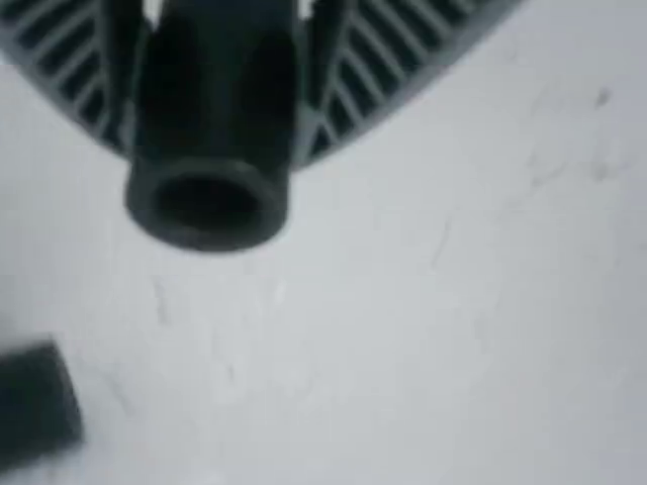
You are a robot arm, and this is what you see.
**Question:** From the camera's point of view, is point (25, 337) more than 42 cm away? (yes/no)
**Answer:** No

